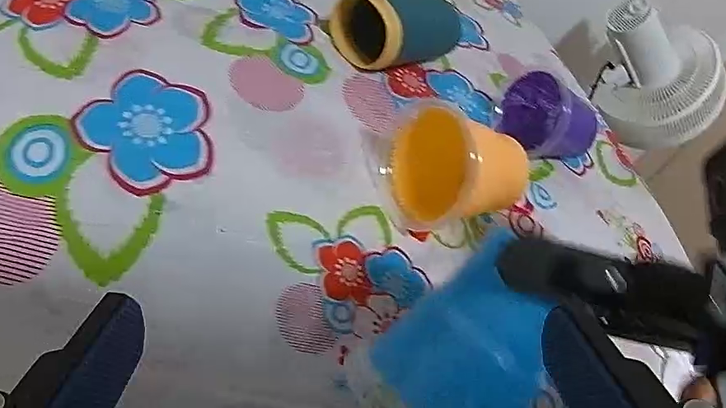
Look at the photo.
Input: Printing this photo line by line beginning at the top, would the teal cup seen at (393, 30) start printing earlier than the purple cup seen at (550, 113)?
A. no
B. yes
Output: B
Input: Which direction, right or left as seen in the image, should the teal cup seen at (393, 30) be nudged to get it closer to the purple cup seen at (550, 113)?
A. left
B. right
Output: B
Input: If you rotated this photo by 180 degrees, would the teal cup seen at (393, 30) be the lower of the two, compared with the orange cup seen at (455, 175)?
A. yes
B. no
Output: A
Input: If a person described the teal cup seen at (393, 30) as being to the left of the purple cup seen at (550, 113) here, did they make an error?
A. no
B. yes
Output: A
